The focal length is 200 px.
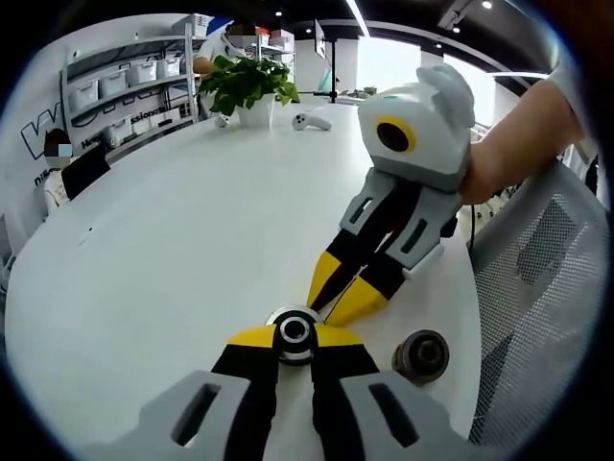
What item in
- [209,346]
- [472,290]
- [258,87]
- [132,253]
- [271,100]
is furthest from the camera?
[271,100]

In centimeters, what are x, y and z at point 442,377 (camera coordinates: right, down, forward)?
(10.7, 11.2, 10.0)

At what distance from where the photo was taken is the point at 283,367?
0.12 metres

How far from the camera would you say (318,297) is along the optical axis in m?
0.15

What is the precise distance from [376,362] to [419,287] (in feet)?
0.28

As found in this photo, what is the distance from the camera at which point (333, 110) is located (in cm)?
103.8

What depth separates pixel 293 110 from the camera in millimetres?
1004

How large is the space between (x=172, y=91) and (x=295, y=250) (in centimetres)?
293.6

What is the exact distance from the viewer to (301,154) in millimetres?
418

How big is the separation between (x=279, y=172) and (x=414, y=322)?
0.30m

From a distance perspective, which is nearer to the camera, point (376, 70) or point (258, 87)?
point (258, 87)

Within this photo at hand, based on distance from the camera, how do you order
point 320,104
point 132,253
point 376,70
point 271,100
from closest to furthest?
1. point 132,253
2. point 271,100
3. point 320,104
4. point 376,70

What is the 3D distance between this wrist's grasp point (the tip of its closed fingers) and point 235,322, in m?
0.07

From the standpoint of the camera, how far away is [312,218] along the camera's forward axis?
243mm

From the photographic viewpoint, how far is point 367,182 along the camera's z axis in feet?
0.52

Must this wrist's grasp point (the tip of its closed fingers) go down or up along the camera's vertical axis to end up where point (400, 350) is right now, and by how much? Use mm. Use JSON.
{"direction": "down", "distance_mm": 22}

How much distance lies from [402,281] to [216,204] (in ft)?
0.83

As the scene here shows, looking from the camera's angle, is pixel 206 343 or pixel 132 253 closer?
pixel 206 343

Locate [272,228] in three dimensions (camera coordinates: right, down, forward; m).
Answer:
(-0.036, -0.007, 0.230)

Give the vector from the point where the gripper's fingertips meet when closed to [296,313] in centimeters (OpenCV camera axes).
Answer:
(-0.9, -0.4, 1.8)

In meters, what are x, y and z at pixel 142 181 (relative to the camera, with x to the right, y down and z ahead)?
(-0.389, -0.127, 0.362)

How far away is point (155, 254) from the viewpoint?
0.20m

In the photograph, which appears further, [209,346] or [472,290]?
[472,290]

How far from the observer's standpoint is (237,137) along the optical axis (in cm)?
55.4

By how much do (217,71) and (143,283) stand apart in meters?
0.73

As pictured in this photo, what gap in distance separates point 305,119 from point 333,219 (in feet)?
1.64

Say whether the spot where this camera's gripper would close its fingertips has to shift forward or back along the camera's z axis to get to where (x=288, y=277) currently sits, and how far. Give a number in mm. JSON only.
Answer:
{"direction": "forward", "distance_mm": 64}
